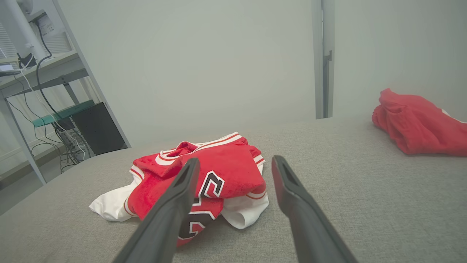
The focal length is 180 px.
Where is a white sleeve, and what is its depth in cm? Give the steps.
Pixel: (243, 207)
Opposite edges: (223, 216), (268, 205)
Span in the image = √((268 - 223)² + (216 - 205)²) = 46 px
True span ≈ 6.1 cm
Distance from the camera = focal length · true span / span in the image = 180 · 6.1 / 46 = 23.9 cm
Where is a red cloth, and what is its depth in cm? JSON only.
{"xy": [425, 132], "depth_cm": 25.8}
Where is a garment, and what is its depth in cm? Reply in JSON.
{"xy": [231, 194], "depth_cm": 19.3}
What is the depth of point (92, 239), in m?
0.269
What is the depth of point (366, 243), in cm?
18.0
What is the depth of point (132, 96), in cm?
84.4
